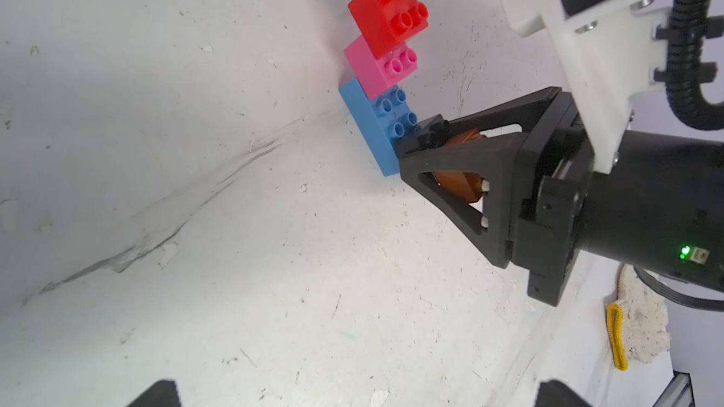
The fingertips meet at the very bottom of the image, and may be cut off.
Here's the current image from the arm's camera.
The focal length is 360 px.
Operator: Could you tell me the side and height adjustment to line the gripper up with the pink brick at (383, 72) in meters? Digits only. Count right and down as positive.
Robot: (0.012, -0.053)
Operator: Could you tell me the side and height adjustment to line the gripper up with the blue brick at (383, 116) in meters? Digits only. Use signs: + is right and down.
Robot: (0.013, -0.026)
Operator: how far forward along the tool axis is the blue brick at (383, 116) relative to the finger tips
[meters] Digits only.
Robot: 0.165
Operator: remaining gripper advance to the pink brick at (383, 72) in meters? Digits only.
Robot: 0.159
